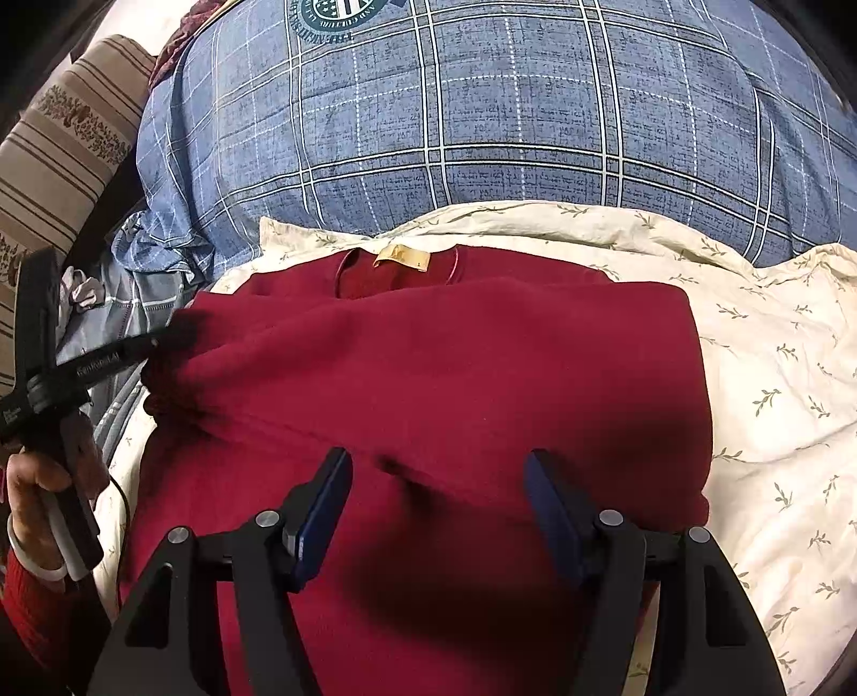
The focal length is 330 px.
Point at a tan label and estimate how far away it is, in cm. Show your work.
Pixel: (403, 258)
Opposite edges: (378, 253), (429, 260)
Size in pixels = √((429 − 378)² + (260 − 253)²) = 51 px
Physical size ≈ 4.3 cm
Distance from the camera = focal length × physical size / size in pixels = 330 × 4.3 / 51 = 27.8 cm
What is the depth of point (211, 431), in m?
0.184
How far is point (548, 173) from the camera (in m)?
0.231
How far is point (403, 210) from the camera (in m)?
0.299
